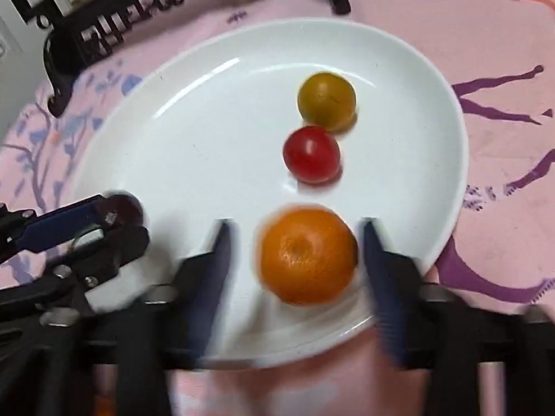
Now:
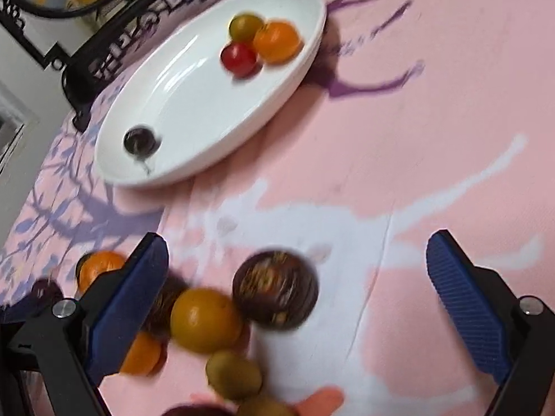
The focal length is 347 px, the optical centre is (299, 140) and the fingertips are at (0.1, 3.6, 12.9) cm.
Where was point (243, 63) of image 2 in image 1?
[319, 167]
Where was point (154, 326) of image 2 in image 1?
out of view
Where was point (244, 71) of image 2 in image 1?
[315, 178]
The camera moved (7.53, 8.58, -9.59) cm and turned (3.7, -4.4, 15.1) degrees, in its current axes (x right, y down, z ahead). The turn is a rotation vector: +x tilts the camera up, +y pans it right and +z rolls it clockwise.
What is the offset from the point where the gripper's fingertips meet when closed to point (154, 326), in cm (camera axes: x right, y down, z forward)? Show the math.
Match in image 1: out of view, so can't triangulate
Estimated depth ~ 15.1 cm
Right of the camera ~ -7.6 cm
Down from the camera ~ 9.7 cm
From the fingertips = (right, down, depth) - fingertips = (-7.6, 9.7, 15.1) - (0.1, 3.6, 12.9) = (-7.7, 6.1, 2.2) cm
Between the fingers? no
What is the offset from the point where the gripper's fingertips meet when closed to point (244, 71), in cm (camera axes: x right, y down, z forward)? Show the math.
Match in image 1: (315, 178)
Lens distortion: small
Corrected for the turn = (315, 178) rotated by (-3.7, 4.4, -15.1) degrees = (354, 192)
Shift in y = 192 - 71 = 121 px
Pixels from centre = 192 - 140 = 52 px
Depth = (focal length * move down - pixels from centre * move ahead) / shift = (347 * 8.58 - 52 * (-9.59)) / 121 = (2977.26 - (-498.68)) / 121 = 3475.94 / 121 = 28.7 cm
Right of the camera ~ -4.7 cm
Down from the camera ~ -5.9 cm
From the fingertips = (right, down, depth) - fingertips = (-4.7, -5.9, 28.7) - (0.1, 3.6, 12.9) = (-4.8, -9.5, 15.8) cm
Between the fingers? no
